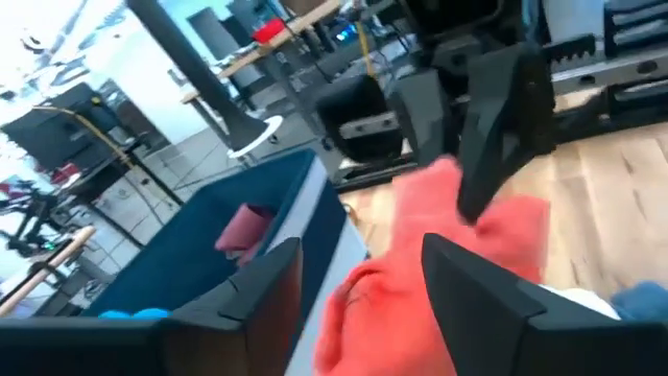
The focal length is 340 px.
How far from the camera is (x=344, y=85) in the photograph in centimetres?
20.9

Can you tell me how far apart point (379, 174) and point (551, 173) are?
0.342 meters

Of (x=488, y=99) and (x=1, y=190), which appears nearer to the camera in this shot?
(x=488, y=99)

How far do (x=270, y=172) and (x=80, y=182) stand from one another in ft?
8.278

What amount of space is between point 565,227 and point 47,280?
8.408 feet

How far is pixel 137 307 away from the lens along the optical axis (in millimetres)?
458

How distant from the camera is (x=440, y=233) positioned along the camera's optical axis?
0.124 metres

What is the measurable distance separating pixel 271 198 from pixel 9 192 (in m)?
3.142

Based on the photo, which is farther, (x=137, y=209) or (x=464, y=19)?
(x=137, y=209)

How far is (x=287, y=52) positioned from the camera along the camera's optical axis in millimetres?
2741

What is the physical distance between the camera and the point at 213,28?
3.863 meters

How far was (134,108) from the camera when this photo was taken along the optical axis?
423.3 cm

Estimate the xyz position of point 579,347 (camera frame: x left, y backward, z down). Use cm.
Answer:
(-3.4, -4.7, 2.2)

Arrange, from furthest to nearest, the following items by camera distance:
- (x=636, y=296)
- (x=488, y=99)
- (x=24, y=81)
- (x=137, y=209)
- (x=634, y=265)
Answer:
(x=24, y=81), (x=137, y=209), (x=634, y=265), (x=636, y=296), (x=488, y=99)

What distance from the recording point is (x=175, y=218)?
522 millimetres

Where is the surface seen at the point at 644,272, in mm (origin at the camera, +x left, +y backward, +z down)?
(-326, -353, 85)

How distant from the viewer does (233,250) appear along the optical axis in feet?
1.534
